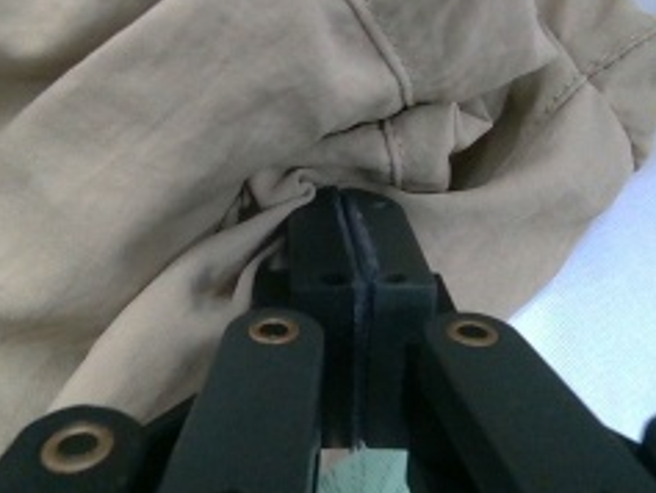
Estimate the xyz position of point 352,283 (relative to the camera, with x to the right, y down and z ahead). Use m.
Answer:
(0.002, 0.004, 0.061)

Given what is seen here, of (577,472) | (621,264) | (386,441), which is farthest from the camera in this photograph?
(621,264)

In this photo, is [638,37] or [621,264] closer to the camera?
[638,37]

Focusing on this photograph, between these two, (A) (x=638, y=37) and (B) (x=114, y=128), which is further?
(A) (x=638, y=37)

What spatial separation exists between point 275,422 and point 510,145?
0.072m

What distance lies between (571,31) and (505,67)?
2.1 centimetres

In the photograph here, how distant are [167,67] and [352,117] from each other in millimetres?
24

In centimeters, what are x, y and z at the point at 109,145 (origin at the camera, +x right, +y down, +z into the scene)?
(-2.8, -1.3, 7.6)

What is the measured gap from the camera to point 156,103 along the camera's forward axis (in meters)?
0.074

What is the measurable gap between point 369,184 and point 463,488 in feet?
0.147

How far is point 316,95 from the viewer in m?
0.075

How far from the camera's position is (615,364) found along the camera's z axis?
13.5 centimetres

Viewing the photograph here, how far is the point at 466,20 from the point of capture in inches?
3.08

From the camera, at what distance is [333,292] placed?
0.061 m

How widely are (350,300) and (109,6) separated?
0.180ft

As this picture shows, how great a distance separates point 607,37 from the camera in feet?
0.323

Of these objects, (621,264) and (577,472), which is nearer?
(577,472)

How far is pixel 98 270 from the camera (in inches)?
3.05

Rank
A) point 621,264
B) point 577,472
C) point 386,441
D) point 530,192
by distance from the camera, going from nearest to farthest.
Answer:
point 577,472 → point 386,441 → point 530,192 → point 621,264

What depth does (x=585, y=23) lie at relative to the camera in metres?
0.098

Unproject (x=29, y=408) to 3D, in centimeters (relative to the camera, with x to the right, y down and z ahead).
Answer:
(-4.6, 2.5, 8.8)

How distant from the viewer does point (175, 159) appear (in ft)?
0.247
